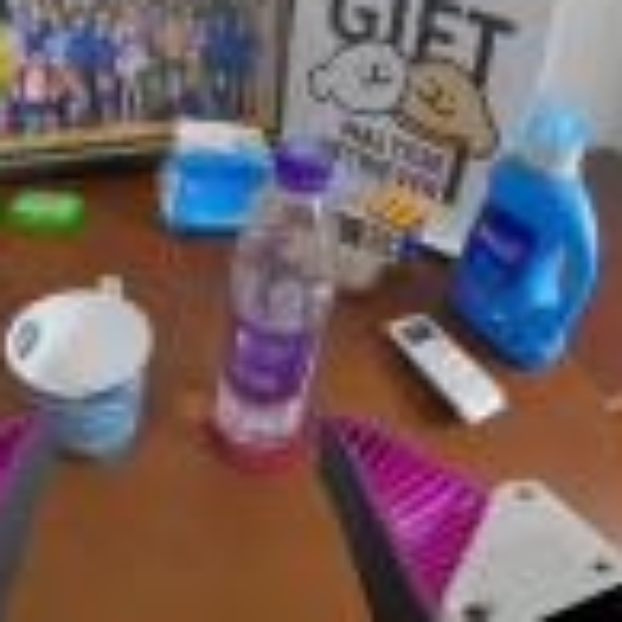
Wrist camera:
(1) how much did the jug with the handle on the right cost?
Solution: Can't tell, the photo doesn't show what it cost.
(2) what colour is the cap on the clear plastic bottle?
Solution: Purple
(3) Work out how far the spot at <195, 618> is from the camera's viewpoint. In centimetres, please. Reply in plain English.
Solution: It's roughly 31.3 cm from the lens.
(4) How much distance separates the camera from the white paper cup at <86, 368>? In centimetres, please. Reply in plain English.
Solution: Estimated at 39.6 cm.
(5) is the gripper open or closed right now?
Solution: It's open, with a wide gap between the jaws.
